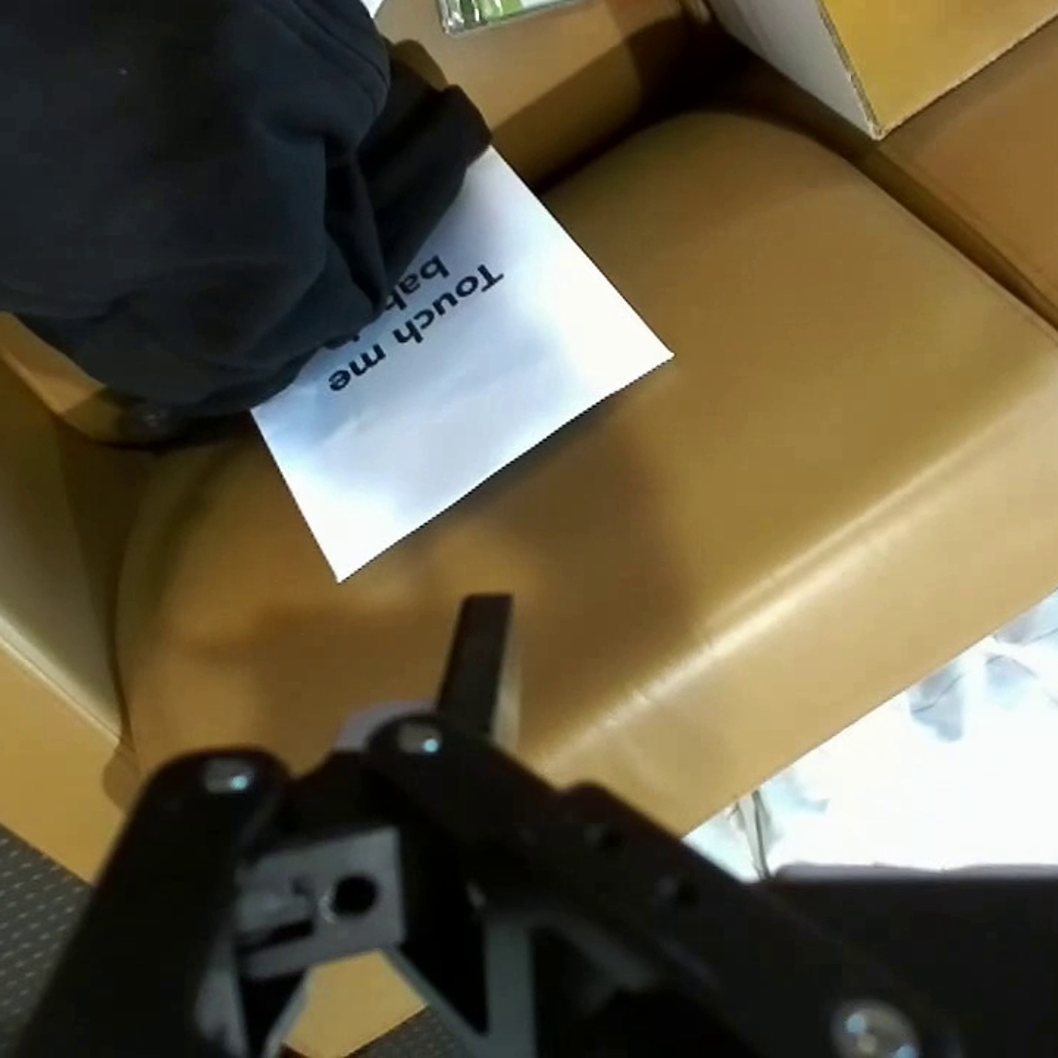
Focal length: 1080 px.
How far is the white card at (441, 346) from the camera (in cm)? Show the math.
Real size ≈ 22.6 cm
Edge pixels: (275, 460), (582, 252)
Apparent size = √((582 − 275)² + (460 − 252)²) = 371 px
Depth = focal length × real size ÷ apparent size = 1080 × 22.6 ÷ 371 = 65.8 cm
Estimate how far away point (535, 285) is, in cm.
66.0
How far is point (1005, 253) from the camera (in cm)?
61.0
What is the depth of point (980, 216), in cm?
62.4
